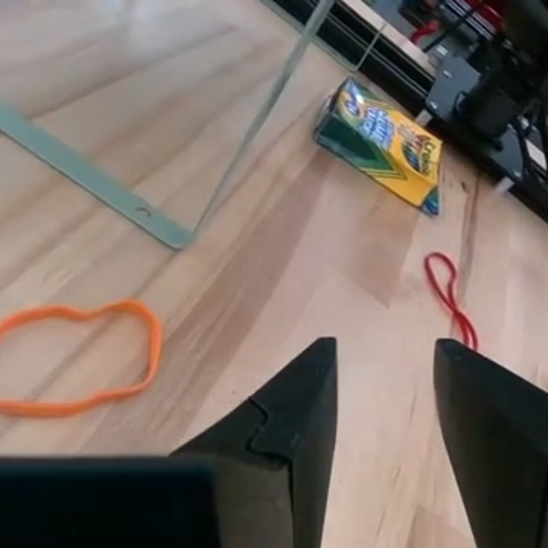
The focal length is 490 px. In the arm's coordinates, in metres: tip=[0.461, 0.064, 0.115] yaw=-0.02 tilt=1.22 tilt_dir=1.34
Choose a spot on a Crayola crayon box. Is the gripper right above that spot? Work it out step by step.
Crayola crayon box: at (372, 136)
Going straight down, the gripper lands at: (214, 531)
Gap right in the image: about 0.055 m
Gap up in the image: about 0.282 m
Image right, in the arm's axes = (cos(yaw), sin(yaw)) = (cos(-0.02), sin(-0.02)) = (1.000, -0.020)
Image up, in the arm's axes = (-sin(yaw), cos(yaw)) = (0.020, 1.000)
Move = gap right * image right + gap up * image up = 0.055 * (1.000, -0.020) + 0.282 * (0.020, 1.000) = (0.061, 0.281) m
Target = tip + move = (0.461, 0.064) + (0.061, 0.281) = (0.522, 0.345) m
Distance to move = sqrt(0.061^2 + 0.281^2) = 0.288 m
Lined up (within 0.02 m)? 0.288 >= 0.02, so no
